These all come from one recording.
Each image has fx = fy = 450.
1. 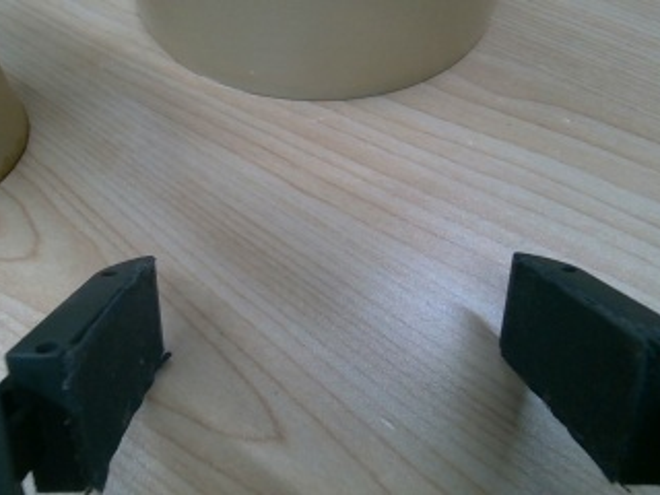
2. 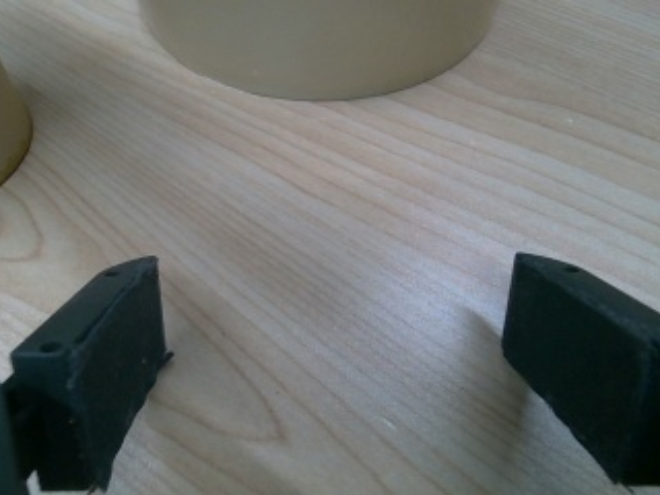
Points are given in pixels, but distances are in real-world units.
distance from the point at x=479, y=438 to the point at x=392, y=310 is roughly 3 cm
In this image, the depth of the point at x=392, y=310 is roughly 11 cm.
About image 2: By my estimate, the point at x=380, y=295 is 11 cm from the camera.
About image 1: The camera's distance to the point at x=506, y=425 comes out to 10 cm.
